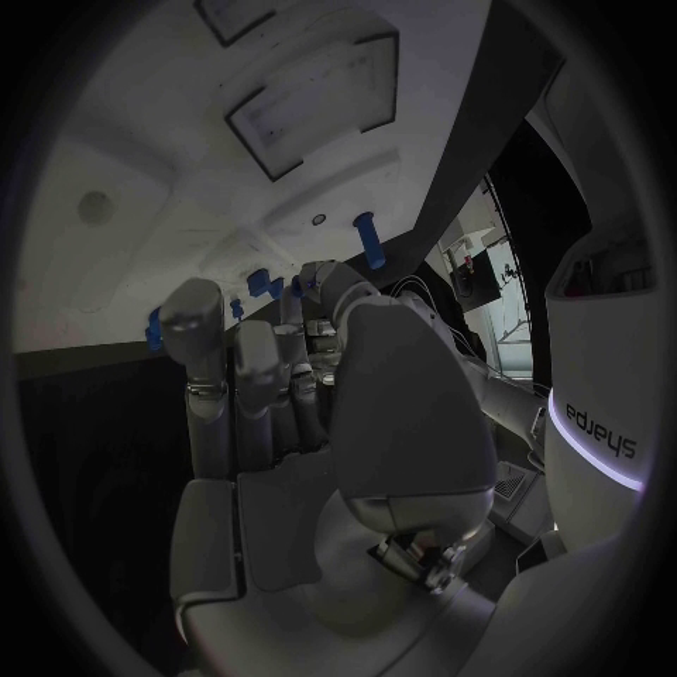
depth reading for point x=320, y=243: 19.1cm
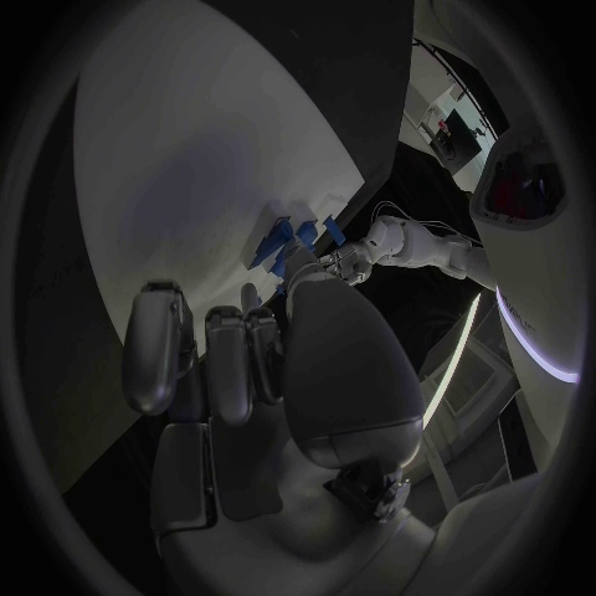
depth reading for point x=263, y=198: 10.8cm
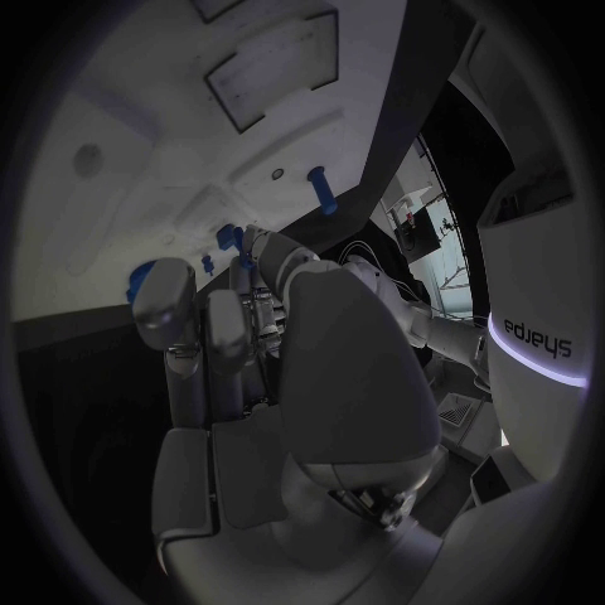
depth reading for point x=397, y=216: 141.5cm
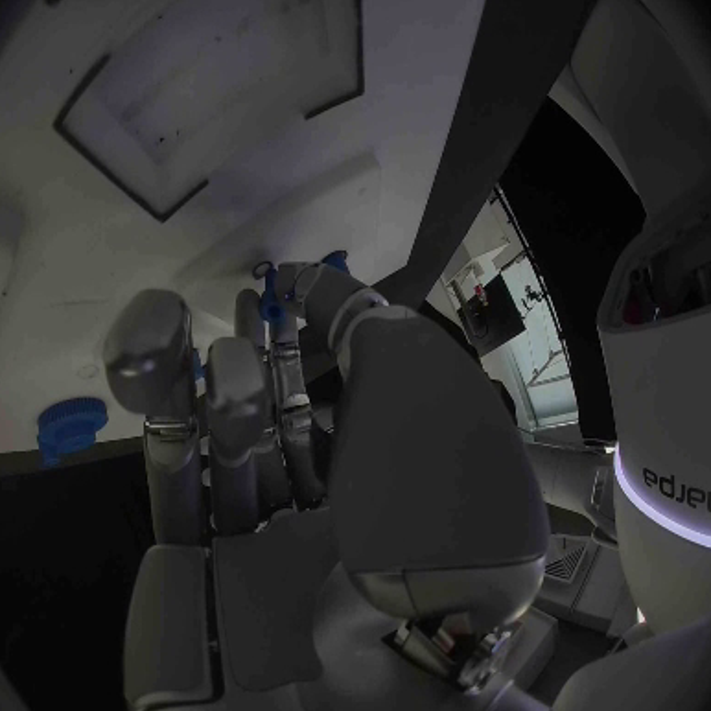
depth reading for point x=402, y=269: 27.1cm
